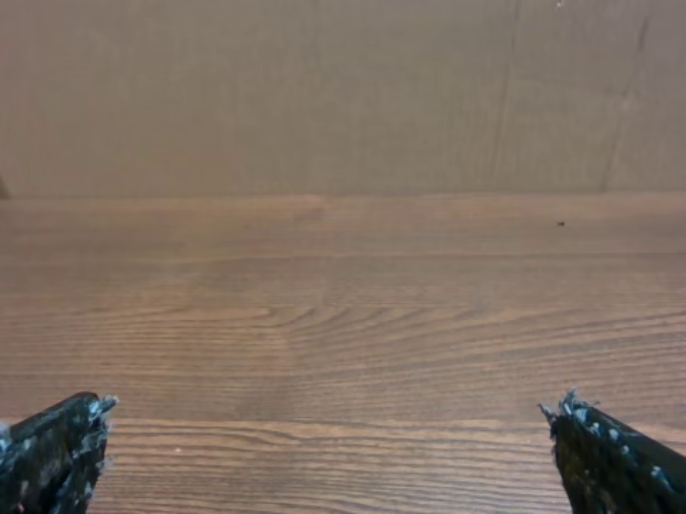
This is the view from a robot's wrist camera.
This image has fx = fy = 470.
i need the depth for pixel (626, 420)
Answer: Approx. 29.5 cm
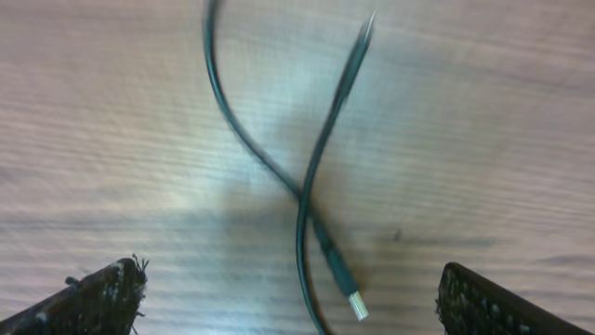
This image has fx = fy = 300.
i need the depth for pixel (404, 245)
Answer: Approx. 15.1 cm
